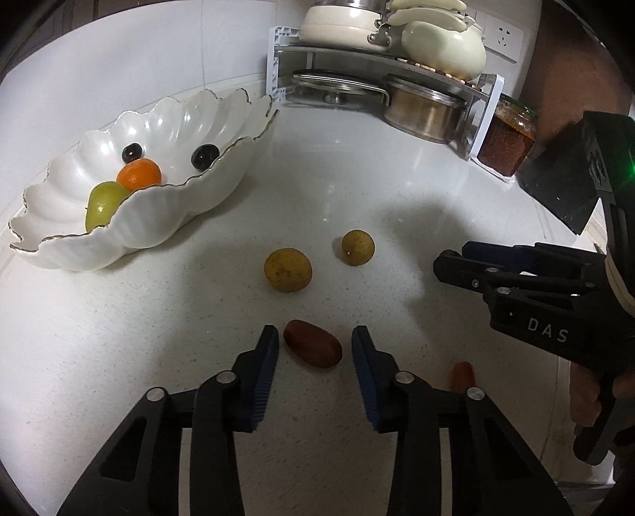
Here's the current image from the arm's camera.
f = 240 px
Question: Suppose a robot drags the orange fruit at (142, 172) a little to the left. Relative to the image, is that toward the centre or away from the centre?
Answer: away from the centre

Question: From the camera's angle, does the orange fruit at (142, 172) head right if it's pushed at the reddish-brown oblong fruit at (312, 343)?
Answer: yes

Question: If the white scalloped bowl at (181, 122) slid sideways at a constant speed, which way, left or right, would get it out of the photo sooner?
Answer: left

